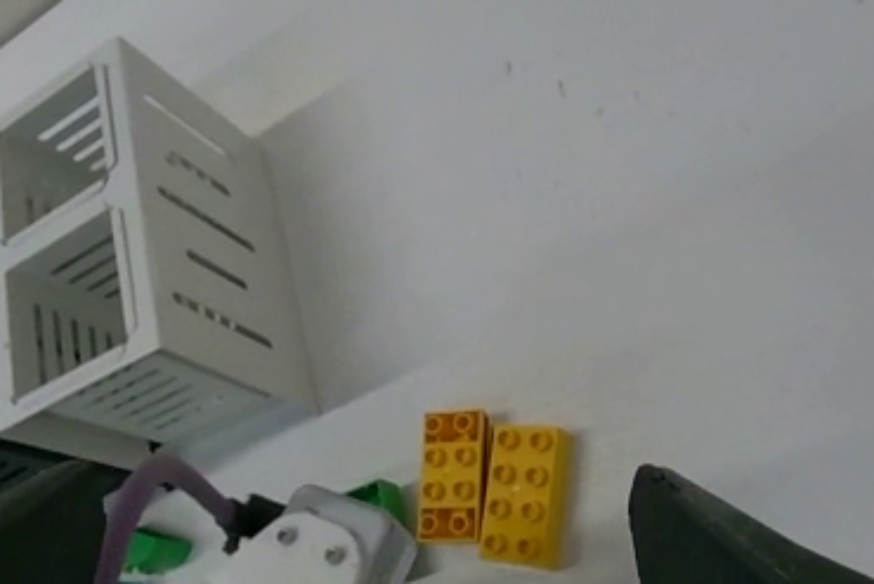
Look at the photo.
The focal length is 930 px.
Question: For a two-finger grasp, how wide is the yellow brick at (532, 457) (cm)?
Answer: Close to 3.5 cm.

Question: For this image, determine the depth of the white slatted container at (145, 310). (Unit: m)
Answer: About 0.414 m from the camera.

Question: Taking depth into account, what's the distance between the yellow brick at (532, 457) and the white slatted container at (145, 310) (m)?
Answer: Around 0.187 m.

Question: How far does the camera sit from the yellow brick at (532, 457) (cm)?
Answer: I'd estimate 42.3 cm.

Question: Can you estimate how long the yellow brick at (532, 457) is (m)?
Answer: 0.061 m or so.

